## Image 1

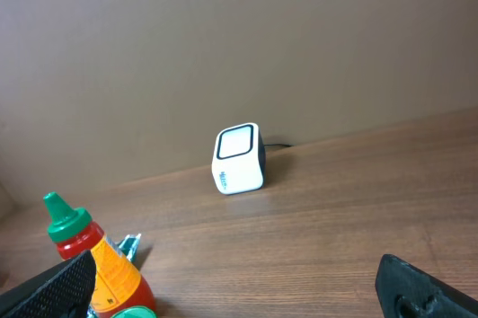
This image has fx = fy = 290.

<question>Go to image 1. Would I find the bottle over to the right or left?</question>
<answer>left</answer>
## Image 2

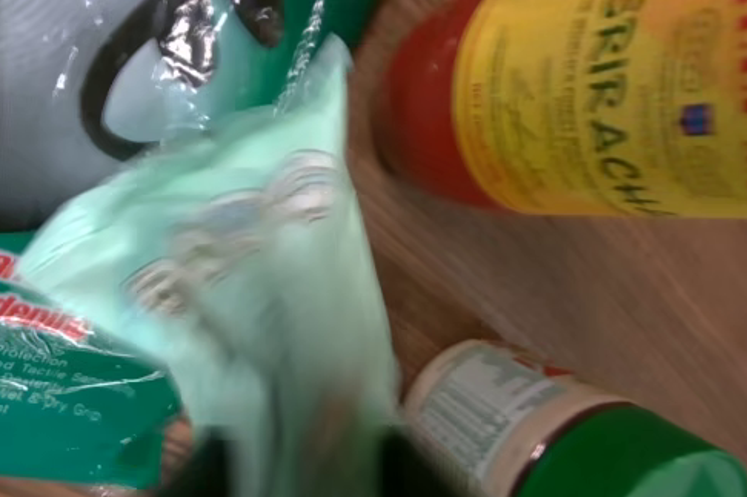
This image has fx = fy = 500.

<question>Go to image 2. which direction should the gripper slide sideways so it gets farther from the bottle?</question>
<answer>left</answer>
